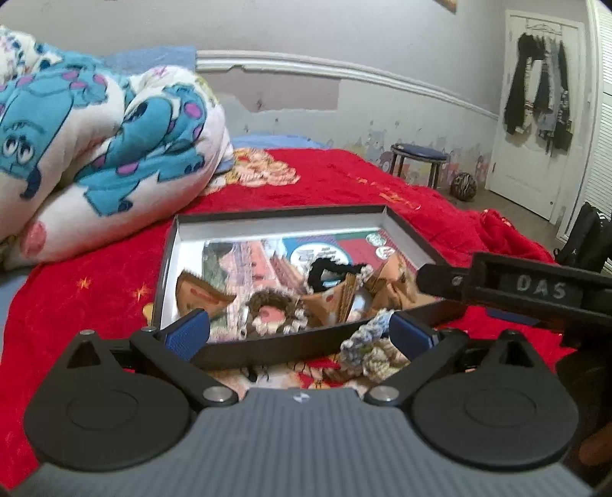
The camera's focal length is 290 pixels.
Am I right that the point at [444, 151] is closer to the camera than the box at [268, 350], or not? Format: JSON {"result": false}
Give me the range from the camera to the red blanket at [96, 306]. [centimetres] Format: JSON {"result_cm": 24.5}
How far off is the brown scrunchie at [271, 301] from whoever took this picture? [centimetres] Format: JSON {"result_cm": 28.2}
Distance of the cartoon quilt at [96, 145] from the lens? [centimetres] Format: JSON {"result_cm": 33.7}
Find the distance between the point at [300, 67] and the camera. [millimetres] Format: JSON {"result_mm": 1167}
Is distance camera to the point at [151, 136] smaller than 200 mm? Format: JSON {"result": false}
